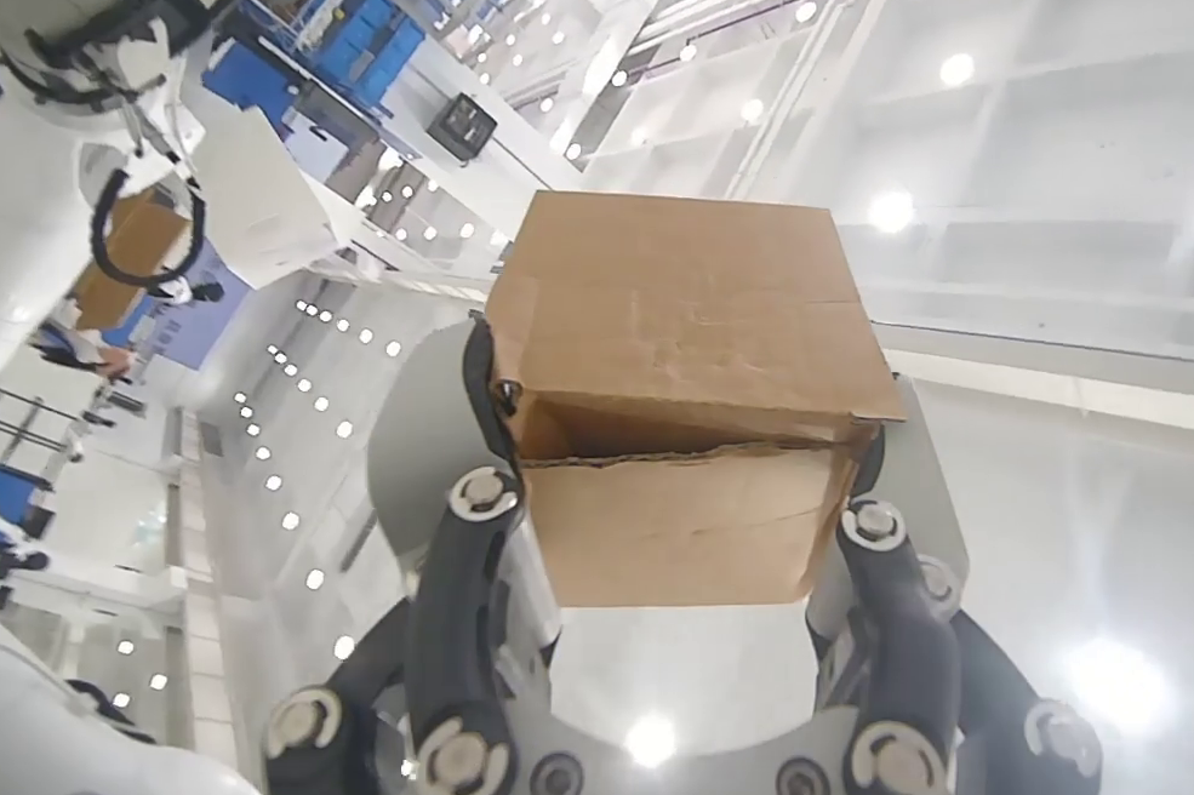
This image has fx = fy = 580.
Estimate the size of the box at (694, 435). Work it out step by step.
Actual span ≈ 10.5 cm
Opposite edges: (692, 200), (696, 603)
Apparent span = √((696 − 692)² + (603 − 200)²) = 403 px
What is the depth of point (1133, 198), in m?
5.69
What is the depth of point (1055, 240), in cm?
600.0
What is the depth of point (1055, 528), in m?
5.67
